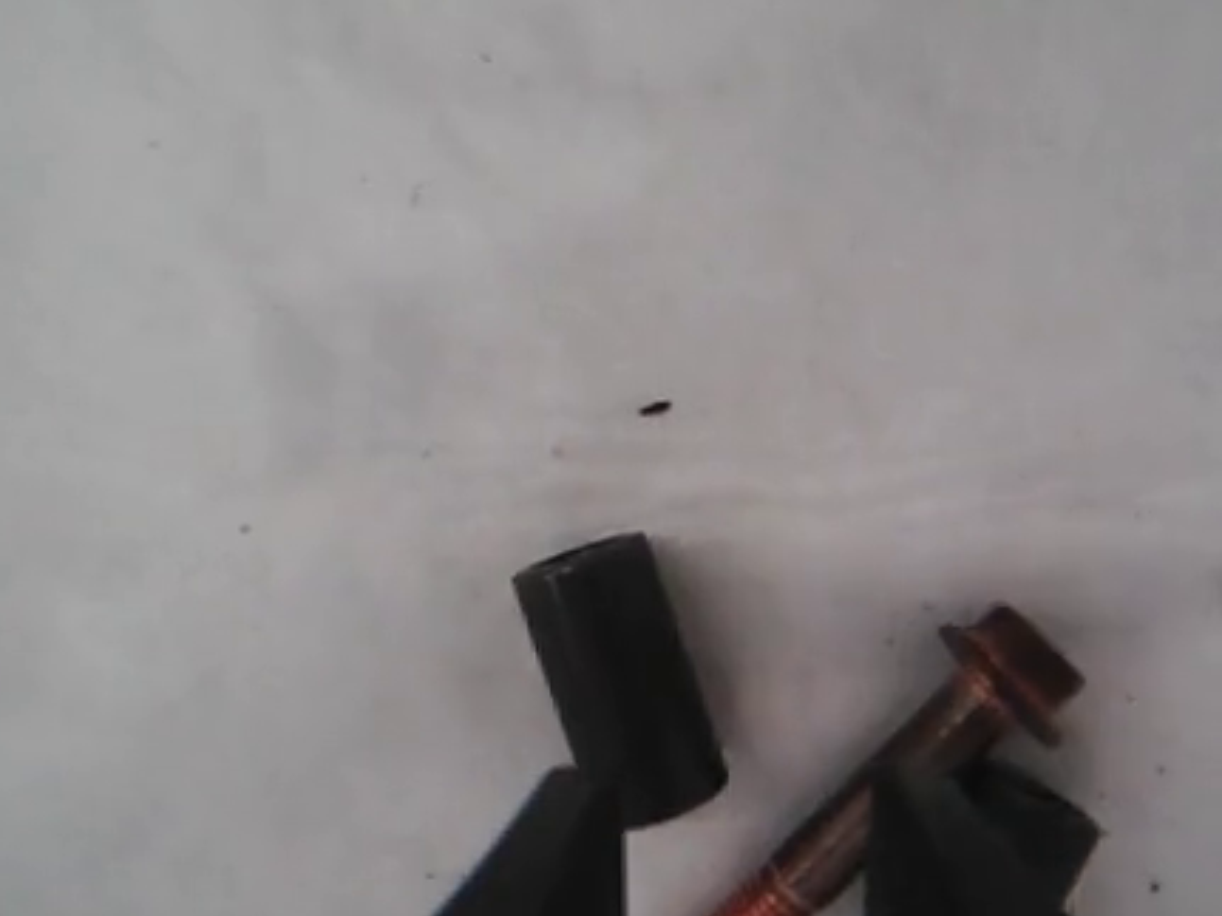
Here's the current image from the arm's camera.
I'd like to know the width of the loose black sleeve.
About 1.7 centimeters
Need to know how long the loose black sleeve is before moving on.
About 3.3 centimeters
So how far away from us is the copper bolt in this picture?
About 17.1 centimeters
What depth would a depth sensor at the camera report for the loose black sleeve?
About 16.0 centimeters
